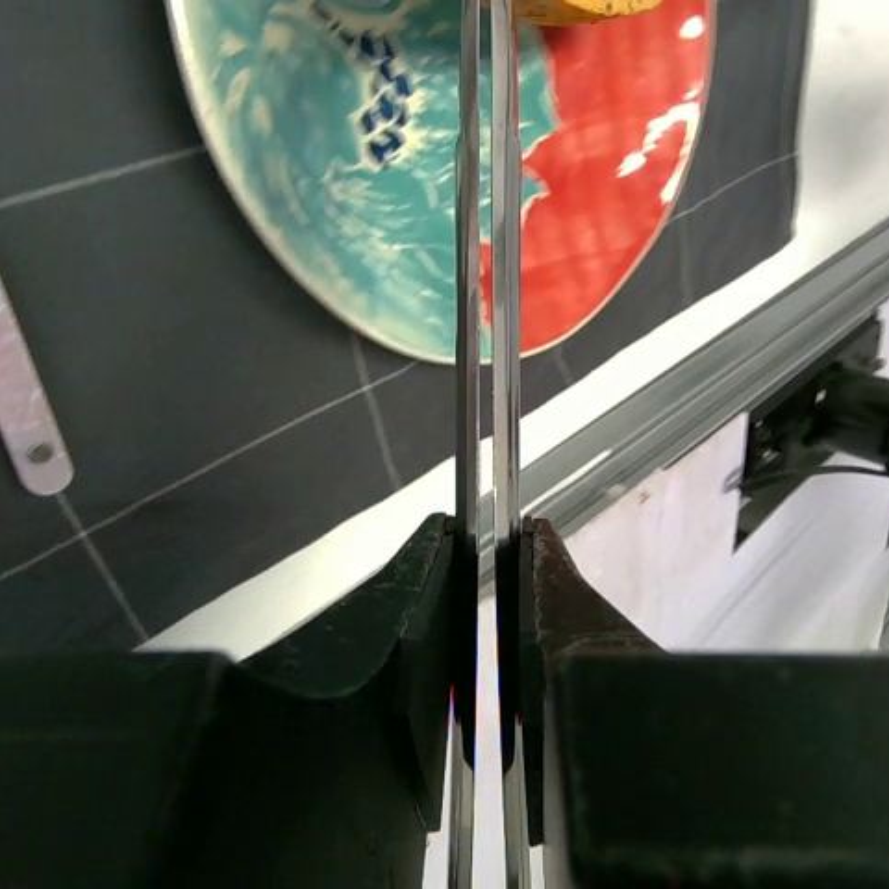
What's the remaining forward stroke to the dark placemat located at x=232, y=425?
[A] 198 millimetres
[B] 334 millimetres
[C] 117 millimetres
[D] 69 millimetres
D
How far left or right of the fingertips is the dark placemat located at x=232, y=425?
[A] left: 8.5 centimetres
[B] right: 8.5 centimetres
A
